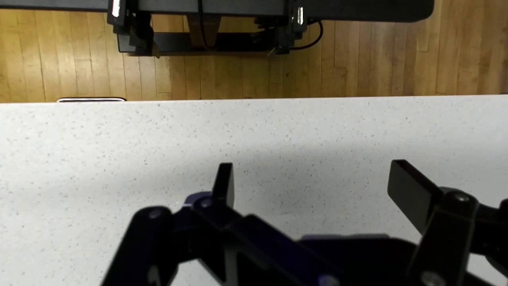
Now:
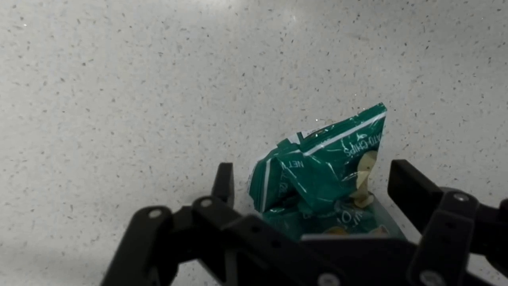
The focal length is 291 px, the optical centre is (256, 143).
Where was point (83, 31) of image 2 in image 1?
hidden
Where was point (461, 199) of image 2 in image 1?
on the gripper
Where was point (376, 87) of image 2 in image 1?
hidden
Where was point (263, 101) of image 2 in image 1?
hidden
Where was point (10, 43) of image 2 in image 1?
out of view
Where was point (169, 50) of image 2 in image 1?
hidden
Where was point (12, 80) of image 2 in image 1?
out of view
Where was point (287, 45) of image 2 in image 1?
hidden
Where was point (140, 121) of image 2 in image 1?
out of view
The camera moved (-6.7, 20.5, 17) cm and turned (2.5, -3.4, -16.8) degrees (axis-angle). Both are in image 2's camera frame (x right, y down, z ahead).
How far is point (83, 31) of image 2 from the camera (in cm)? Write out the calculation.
Same point in image 1: hidden, so can't triangulate
Estimated depth ≈ 20.3 cm
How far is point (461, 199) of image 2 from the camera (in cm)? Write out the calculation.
Same point in image 1: it moves with the camera, so can't triangulate
Estimated depth ≈ 11.4 cm
